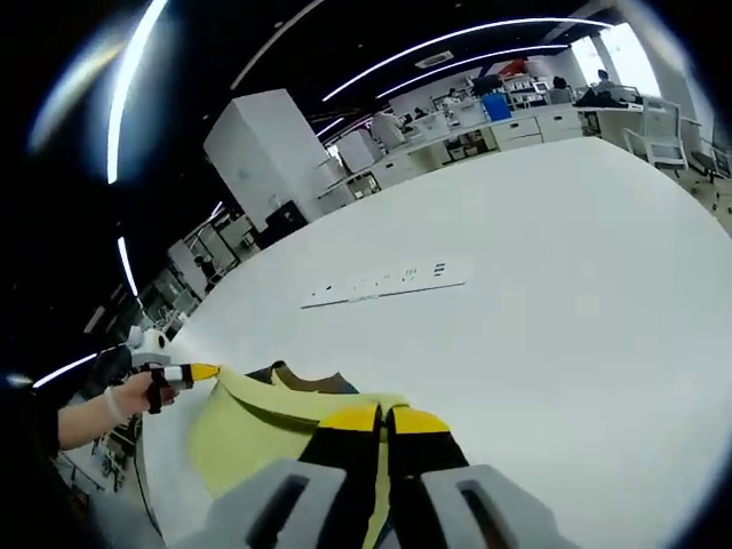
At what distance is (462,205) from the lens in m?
0.42

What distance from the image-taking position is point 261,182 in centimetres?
248.9

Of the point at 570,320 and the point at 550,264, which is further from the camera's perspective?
the point at 550,264

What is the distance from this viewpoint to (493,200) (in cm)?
37.2

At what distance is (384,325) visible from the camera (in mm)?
268

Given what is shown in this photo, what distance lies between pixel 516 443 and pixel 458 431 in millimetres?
43

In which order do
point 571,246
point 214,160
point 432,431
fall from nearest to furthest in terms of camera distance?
point 432,431 < point 571,246 < point 214,160

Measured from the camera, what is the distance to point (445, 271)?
28.8 centimetres

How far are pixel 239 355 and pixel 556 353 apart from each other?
49.0 centimetres

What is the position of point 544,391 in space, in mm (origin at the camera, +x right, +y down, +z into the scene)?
(112, 67, 126)

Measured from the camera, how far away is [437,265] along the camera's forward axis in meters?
0.30

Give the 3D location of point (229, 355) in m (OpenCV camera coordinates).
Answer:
(-0.325, 0.135, 0.433)

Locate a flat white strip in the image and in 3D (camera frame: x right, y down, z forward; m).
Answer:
(388, 281), at (0.011, -0.015, 0.335)

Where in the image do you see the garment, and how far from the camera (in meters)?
(246,440), 0.194 meters

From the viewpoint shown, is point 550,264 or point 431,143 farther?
point 431,143

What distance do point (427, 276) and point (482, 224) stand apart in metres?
0.13

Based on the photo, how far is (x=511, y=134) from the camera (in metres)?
1.39

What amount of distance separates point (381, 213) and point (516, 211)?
1.254 feet

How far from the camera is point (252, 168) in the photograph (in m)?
2.38
